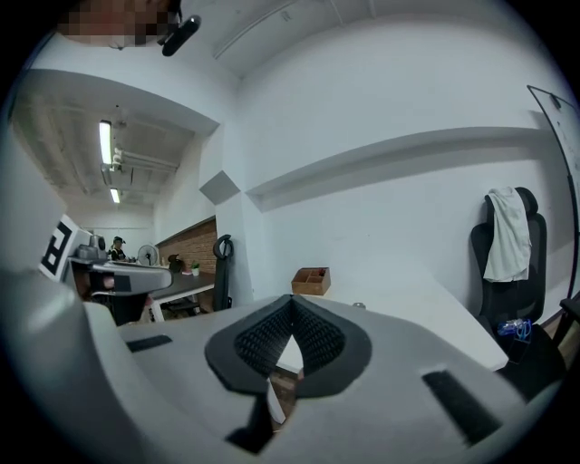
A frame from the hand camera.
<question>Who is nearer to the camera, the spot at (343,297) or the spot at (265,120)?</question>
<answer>Measured from the camera, the closer of the spot at (343,297) and the spot at (265,120) is the spot at (343,297).</answer>
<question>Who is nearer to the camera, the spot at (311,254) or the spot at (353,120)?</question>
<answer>Measured from the camera, the closer of the spot at (311,254) and the spot at (353,120) is the spot at (353,120).</answer>
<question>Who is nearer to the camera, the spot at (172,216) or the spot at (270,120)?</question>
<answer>Measured from the camera, the closer of the spot at (172,216) and the spot at (270,120) is the spot at (270,120).</answer>
